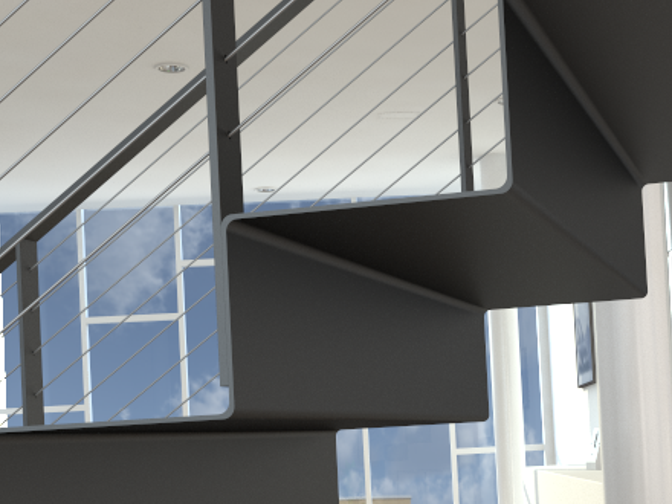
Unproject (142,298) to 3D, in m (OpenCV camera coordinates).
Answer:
(-1.09, 0.27, 7.91)

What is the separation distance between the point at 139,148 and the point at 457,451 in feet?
18.5

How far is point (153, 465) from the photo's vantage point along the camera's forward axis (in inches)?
59.7

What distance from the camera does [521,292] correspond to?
1.80 meters

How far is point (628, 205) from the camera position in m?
1.79

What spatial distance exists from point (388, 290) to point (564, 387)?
551cm

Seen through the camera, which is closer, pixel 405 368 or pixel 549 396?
pixel 405 368

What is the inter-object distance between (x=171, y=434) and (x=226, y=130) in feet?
1.60

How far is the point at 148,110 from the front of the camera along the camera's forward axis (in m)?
5.81

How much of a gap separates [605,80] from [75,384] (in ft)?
22.2

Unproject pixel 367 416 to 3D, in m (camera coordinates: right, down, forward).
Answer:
(0.03, 0.18, 1.47)

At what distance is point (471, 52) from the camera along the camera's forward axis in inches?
200

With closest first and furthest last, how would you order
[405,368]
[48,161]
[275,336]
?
[275,336] → [405,368] → [48,161]

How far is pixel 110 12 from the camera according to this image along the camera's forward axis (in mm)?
4571

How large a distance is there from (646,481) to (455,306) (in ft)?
2.94

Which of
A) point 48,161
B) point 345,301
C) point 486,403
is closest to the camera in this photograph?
point 345,301

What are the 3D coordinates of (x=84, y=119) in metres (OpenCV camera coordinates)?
(-1.04, -0.54, 5.94)

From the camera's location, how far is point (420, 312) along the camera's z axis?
5.56 ft

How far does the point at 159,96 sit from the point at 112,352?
8.60ft

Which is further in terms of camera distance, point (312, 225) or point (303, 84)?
point (303, 84)

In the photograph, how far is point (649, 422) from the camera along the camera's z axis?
8.44ft

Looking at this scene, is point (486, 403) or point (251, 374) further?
point (486, 403)

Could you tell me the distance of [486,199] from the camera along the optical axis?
1.11 m
